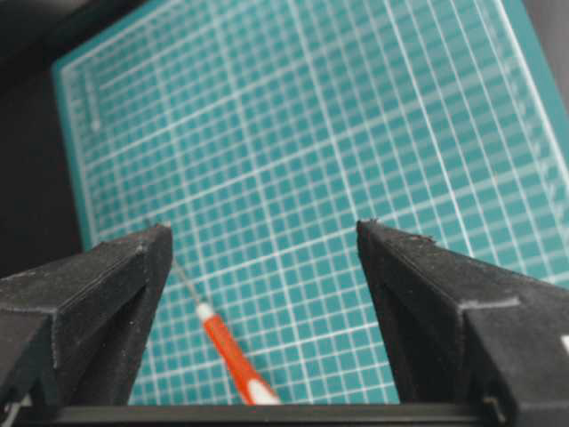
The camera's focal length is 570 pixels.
Input: Of the two, the spot at 69,98 and the red screwdriver @ 227,351, which one is farther back?
Output: The spot at 69,98
Input: Figure out whether the spot at 274,43 or the spot at 22,97 is nearer the camera.
Output: The spot at 274,43
Input: What's the z-distance of the spot at 92,143 from the camera, in cm?
Output: 39.1 cm
Input: Does the spot at 127,265 lie farther from the camera than the spot at 58,145?
Output: No
Input: How far back from the lens is the spot at 327,103, in cm?
Output: 31.2 cm
